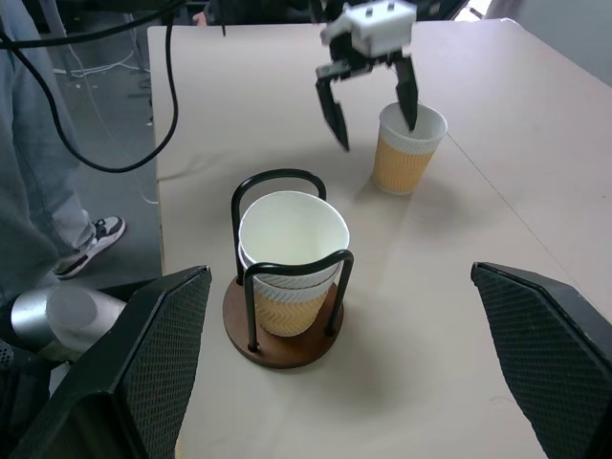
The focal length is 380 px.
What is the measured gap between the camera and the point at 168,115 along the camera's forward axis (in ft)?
1.646

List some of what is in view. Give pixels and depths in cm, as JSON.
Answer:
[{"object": "person", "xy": [42, 182], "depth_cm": 79.0}]

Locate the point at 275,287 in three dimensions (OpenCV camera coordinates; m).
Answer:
(-0.017, 0.037, 0.244)

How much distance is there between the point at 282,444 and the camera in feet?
0.878

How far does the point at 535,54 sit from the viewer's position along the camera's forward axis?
777mm

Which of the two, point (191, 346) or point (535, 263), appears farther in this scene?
point (535, 263)

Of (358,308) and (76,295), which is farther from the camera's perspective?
(76,295)

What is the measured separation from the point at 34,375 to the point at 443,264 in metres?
0.419

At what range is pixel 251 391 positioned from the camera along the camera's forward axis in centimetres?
28.8

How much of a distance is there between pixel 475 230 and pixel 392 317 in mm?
162

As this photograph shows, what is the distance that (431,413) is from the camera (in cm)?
29.0

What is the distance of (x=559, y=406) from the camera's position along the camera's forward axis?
6.9 cm

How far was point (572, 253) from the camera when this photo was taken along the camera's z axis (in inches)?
16.36

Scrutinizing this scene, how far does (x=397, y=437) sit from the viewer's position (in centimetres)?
27.8

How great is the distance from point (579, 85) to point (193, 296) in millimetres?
867

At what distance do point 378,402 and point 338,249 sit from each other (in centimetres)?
13.1

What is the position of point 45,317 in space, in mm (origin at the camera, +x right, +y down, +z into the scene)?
(-270, 93, 392)

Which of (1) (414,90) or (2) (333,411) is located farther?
(1) (414,90)
